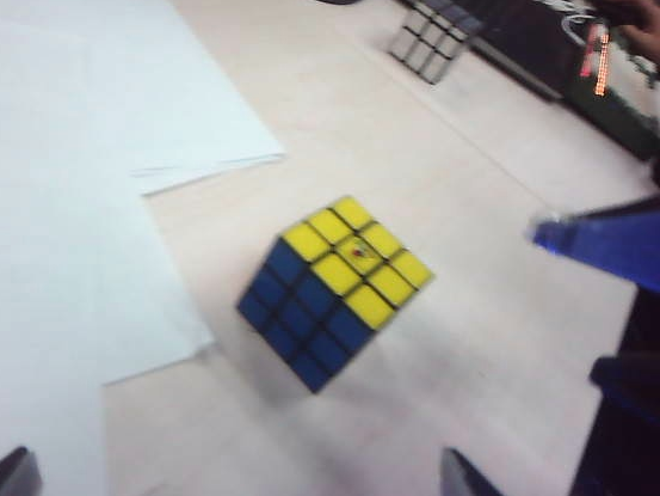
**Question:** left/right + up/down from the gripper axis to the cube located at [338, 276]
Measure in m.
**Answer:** The gripper should go 0.029 m right and 0.045 m down.

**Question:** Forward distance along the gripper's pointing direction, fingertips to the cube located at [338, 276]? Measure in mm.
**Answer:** 125 mm along the approach axis.

